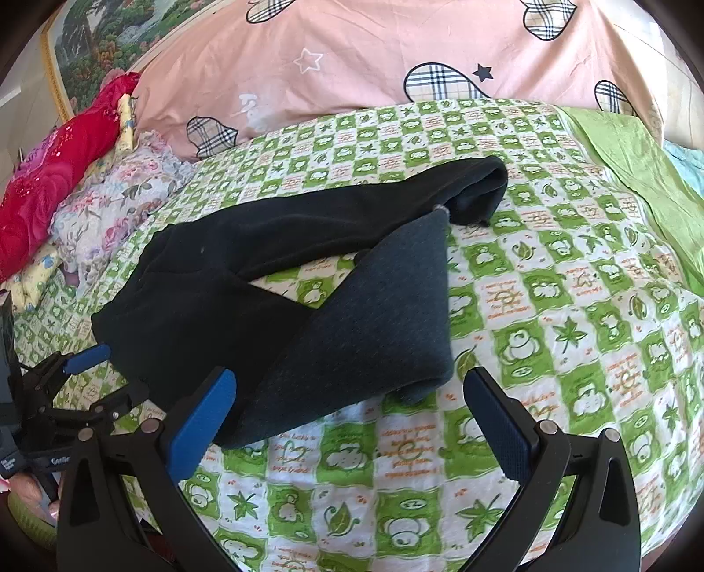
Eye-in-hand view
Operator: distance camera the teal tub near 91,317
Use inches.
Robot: Teal tub not found
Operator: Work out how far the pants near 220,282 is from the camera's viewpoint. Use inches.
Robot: 10.6in
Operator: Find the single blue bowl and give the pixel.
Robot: No single blue bowl in view
